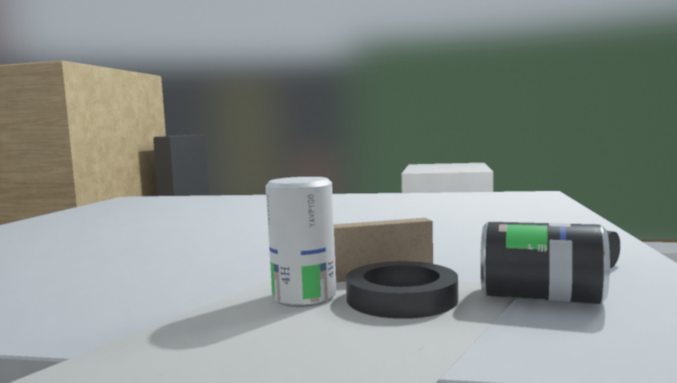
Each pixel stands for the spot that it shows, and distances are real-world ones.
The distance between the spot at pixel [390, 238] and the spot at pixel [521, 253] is 15.8 cm.
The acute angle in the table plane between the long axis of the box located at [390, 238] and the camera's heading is 79°.
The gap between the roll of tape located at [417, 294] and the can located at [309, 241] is 1.1 cm.
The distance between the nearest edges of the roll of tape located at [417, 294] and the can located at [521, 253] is 2.1 cm.
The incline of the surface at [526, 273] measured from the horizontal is 86°.
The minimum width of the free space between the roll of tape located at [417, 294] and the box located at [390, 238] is 1.9 cm.
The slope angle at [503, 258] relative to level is 74°.
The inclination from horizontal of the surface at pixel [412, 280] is 90°.
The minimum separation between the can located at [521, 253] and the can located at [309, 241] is 14.2 cm.
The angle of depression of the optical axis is 7°.
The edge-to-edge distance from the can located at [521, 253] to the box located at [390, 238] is 6.8 cm.
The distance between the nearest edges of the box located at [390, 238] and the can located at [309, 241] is 2.5 cm.
